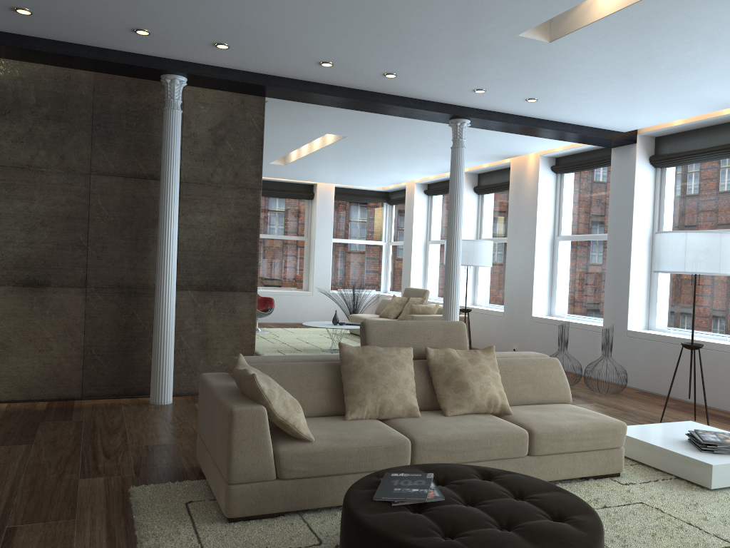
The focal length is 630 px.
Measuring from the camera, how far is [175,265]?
5635 mm

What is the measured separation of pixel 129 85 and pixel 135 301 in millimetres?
1948

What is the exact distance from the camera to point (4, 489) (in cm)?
345

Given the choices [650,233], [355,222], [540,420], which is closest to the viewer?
[540,420]

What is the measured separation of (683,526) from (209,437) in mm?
2570

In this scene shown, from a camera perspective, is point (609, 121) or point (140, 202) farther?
point (609, 121)

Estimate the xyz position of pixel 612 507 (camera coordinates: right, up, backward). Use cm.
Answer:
(138, -130, -352)

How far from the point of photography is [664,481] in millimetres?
3999

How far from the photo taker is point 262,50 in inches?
200

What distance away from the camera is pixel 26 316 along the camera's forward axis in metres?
5.42

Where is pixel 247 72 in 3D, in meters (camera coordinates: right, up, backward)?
(-1.06, 1.81, -5.67)

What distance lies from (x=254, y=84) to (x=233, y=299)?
2013 millimetres

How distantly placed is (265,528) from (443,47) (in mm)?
3617

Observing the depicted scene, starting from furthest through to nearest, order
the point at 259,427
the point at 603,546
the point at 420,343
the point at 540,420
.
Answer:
the point at 420,343
the point at 540,420
the point at 259,427
the point at 603,546

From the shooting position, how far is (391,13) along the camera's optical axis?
423cm

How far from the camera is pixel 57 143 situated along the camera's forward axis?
547 centimetres

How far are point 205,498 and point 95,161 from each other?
3471 mm

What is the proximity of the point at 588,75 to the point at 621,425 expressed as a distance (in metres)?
2.98

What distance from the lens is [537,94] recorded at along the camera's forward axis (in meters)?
6.00

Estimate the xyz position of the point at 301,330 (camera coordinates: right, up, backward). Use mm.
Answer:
(-1199, -1064, -12019)

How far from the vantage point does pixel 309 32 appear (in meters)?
4.64

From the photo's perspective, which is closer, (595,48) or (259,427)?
(259,427)

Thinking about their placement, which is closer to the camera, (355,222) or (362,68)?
(362,68)
